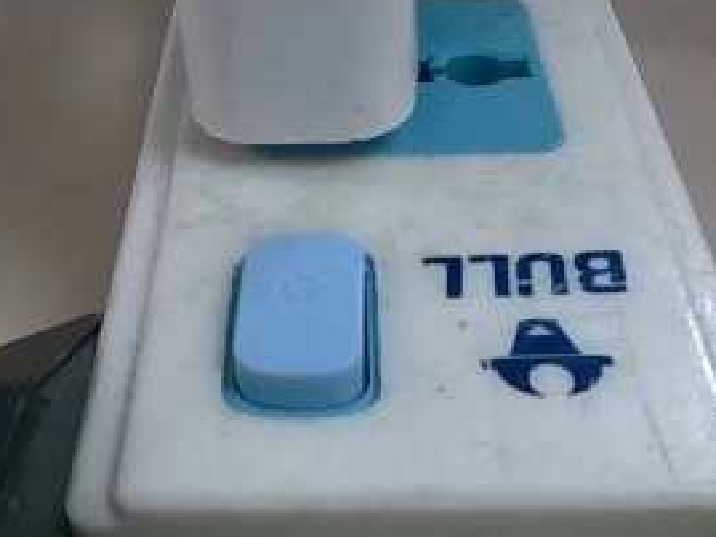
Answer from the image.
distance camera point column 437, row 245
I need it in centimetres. 10.0
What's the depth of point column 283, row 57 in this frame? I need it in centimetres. 10.3
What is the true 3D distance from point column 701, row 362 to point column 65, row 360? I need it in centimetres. 5.4
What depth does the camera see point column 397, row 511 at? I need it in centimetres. 7.9
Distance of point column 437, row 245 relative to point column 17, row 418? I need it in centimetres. 4.2
